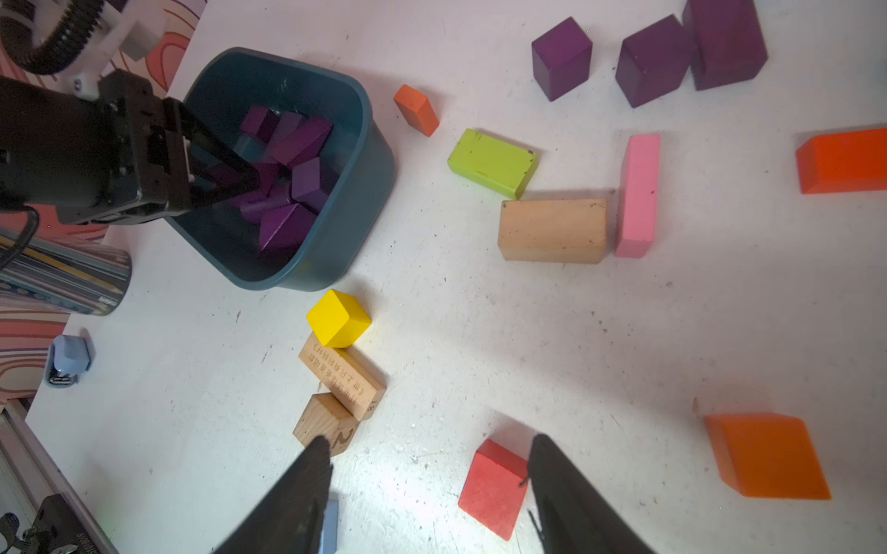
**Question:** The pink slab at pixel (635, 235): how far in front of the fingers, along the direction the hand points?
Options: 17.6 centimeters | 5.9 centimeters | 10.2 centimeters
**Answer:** 10.2 centimeters

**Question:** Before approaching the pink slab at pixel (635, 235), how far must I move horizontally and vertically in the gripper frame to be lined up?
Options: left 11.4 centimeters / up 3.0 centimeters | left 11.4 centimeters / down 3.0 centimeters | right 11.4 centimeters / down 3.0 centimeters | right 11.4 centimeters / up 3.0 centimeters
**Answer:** right 11.4 centimeters / up 3.0 centimeters

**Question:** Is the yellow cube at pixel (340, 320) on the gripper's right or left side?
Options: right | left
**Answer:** left

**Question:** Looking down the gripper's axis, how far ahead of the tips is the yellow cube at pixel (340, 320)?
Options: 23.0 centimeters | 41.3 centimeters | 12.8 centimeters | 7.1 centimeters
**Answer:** 12.8 centimeters

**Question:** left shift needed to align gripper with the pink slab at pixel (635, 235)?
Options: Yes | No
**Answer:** No

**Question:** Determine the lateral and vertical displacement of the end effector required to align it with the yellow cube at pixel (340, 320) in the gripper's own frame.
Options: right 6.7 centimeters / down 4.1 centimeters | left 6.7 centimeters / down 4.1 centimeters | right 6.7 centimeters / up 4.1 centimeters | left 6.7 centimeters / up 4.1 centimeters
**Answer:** left 6.7 centimeters / down 4.1 centimeters

